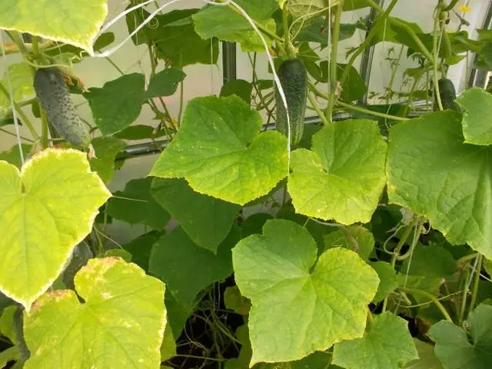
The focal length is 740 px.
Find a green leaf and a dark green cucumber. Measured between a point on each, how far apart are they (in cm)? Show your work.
Green leaf: pixel (300, 293), depth ≈ 92.7 cm
Dark green cucumber: pixel (293, 98), depth ≈ 96.4 cm
Difference across the image ≈ 24.8 cm
Depth difference = 96.4 - 92.7 = 3.7 cm
Distance = √(difference across the image² + depth difference²) = √(24.8² + 3.7²) = 25.1 cm
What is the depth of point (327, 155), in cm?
97.6
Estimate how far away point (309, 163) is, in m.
0.947
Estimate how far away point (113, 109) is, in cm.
106.0
